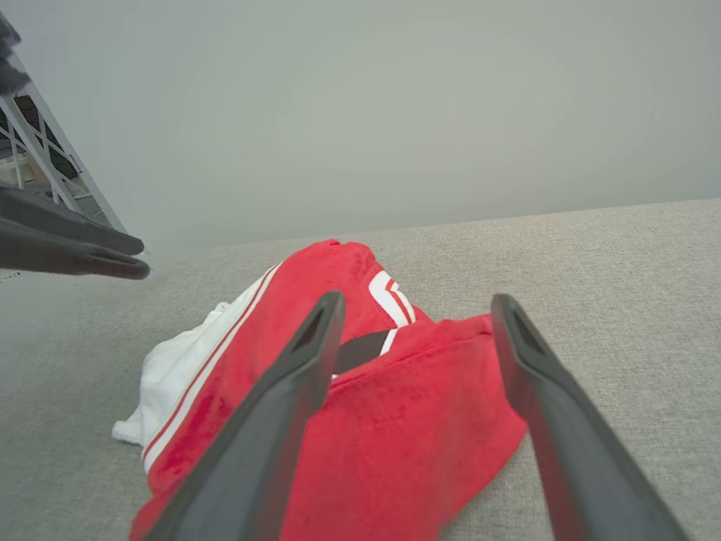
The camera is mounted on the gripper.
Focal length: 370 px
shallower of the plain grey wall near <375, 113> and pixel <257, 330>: pixel <257, 330>
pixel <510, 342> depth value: 8 centimetres
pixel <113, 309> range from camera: 37 centimetres
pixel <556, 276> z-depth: 27 centimetres
